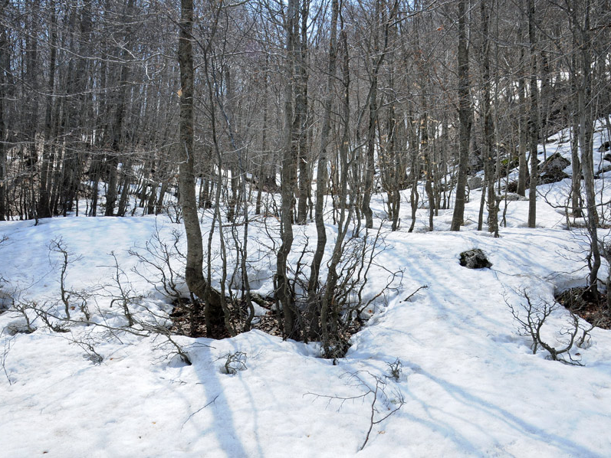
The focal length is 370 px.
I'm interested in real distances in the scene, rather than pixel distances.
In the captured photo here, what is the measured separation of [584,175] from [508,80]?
312 cm

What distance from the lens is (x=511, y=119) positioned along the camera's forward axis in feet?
33.1

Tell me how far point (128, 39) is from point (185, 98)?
3.09 metres

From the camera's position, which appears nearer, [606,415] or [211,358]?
[606,415]

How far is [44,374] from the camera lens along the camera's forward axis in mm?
3812

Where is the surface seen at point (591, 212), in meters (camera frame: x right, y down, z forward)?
(3.90, -0.22, 5.12)

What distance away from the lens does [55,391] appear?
138 inches

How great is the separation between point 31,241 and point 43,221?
198cm

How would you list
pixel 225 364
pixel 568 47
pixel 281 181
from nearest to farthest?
pixel 225 364, pixel 281 181, pixel 568 47

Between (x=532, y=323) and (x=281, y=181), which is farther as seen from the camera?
(x=281, y=181)

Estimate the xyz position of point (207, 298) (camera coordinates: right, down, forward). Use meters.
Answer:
(-1.40, 0.99, 5.34)

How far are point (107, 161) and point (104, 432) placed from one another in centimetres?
1093

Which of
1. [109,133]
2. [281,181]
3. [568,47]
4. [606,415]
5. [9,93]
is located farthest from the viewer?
[109,133]

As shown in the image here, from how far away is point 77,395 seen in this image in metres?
3.47

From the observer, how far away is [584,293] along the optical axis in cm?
558

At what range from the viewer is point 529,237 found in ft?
24.4

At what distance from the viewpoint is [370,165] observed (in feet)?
17.3

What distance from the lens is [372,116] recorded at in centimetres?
466

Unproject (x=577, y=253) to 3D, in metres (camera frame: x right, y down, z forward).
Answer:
(4.64, 0.41, 6.40)

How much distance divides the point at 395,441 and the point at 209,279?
3243 mm

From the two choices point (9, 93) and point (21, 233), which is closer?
point (21, 233)

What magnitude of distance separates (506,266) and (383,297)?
7.09 ft

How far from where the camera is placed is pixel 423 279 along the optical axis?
608 centimetres
